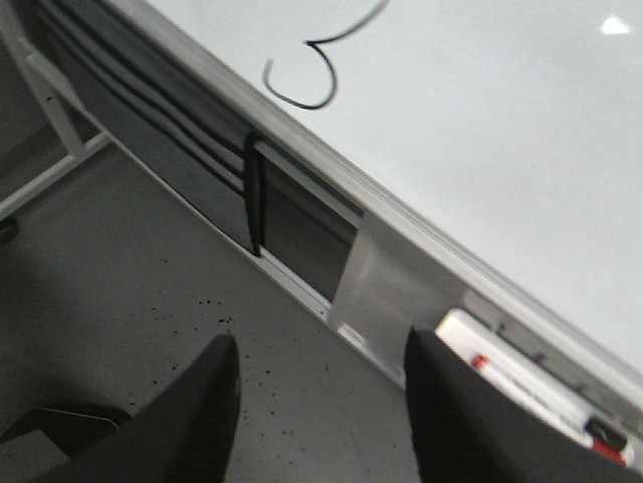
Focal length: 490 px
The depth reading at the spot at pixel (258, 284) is 116.1 cm.
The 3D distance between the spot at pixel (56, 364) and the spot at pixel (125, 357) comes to 13.8 cm.
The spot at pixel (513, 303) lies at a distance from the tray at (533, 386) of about 15.9 cm.
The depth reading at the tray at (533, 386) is 41.8 cm.
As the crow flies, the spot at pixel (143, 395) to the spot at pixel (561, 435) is 109.9 cm.
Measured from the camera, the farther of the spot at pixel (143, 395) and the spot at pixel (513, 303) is the spot at pixel (143, 395).
